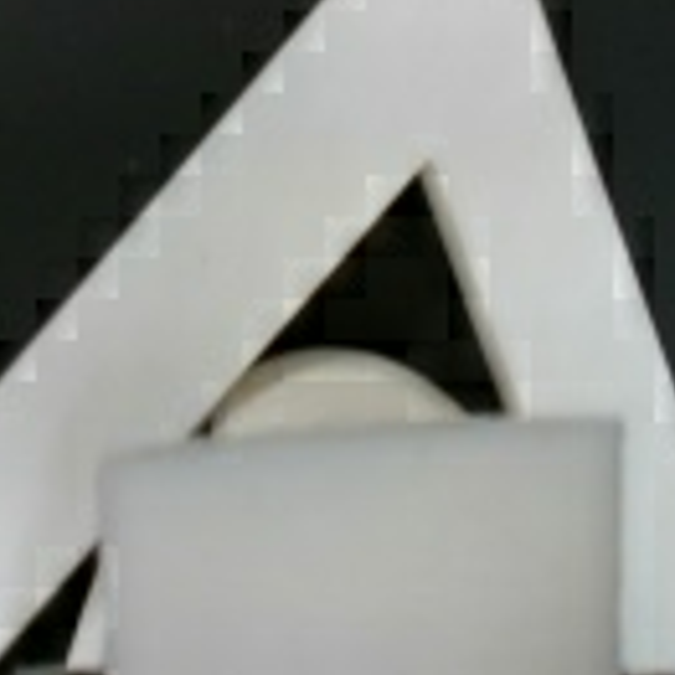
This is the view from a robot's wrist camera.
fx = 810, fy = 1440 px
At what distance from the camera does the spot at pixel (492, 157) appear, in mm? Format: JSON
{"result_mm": 127}
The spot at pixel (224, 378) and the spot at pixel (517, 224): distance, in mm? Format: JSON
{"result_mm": 48}
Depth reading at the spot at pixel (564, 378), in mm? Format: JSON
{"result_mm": 130}
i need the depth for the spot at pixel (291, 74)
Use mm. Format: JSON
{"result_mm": 126}
